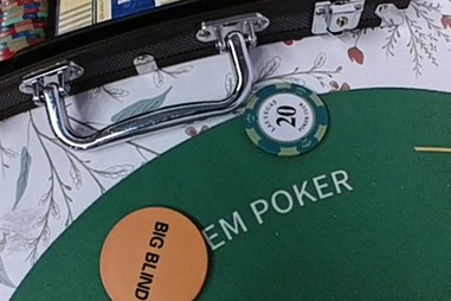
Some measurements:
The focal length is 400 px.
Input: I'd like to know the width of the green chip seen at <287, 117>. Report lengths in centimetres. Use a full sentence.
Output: The physical width of the green chip seen at <287, 117> comes out to 4.0 cm.
